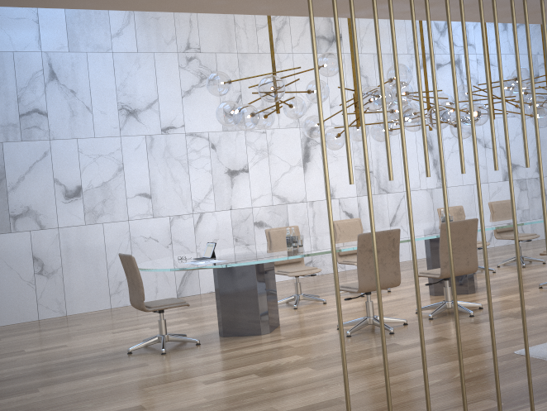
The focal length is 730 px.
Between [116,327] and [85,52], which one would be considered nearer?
[116,327]

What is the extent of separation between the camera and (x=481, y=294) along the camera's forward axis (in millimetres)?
8718

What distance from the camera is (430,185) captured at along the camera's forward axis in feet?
43.9

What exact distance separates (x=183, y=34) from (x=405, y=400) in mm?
7979

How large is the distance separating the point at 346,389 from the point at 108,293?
7754 millimetres

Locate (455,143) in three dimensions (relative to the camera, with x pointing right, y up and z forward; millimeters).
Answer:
(3442, 1170, 13657)

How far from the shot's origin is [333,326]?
773 centimetres

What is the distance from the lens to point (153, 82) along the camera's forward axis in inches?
441

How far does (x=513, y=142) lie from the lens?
46.9 feet

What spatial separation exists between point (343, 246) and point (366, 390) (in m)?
2.51

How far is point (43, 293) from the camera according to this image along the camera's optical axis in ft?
34.3

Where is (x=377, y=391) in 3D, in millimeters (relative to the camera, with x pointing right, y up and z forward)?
(731, -1308, 5154)

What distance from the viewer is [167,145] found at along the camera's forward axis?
37.0 feet

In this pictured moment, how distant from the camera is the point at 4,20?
406 inches

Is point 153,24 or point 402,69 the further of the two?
point 153,24

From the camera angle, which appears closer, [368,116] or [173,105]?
[173,105]

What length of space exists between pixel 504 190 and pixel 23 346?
9.48 meters

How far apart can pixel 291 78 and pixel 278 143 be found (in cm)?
112

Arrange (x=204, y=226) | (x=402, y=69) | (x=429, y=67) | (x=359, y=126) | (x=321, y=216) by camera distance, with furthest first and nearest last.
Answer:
(x=429, y=67), (x=321, y=216), (x=204, y=226), (x=359, y=126), (x=402, y=69)

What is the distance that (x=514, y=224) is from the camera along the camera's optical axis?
13.5 feet

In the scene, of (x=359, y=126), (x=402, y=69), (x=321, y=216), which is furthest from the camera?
(x=321, y=216)

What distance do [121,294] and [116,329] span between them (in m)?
1.99

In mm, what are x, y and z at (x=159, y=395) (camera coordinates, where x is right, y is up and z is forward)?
(-871, -1452, 5692)
